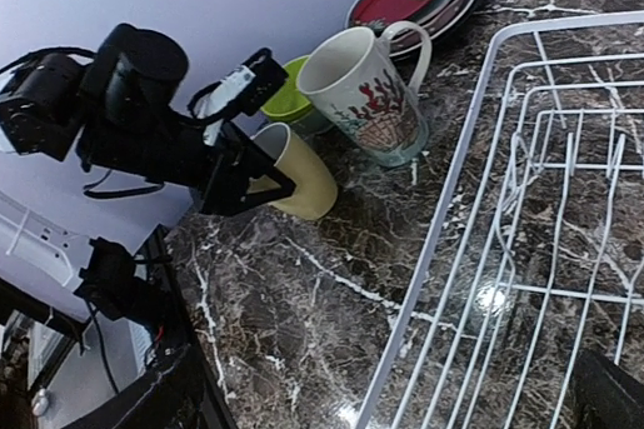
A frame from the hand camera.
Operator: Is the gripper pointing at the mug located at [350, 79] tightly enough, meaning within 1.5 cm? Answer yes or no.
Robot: no
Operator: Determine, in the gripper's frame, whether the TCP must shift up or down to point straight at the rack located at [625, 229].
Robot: down
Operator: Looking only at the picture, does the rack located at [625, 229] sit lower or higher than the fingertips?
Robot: higher
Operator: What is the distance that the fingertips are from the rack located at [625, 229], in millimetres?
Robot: 281 mm
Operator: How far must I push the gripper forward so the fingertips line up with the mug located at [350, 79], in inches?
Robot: 12.3 in
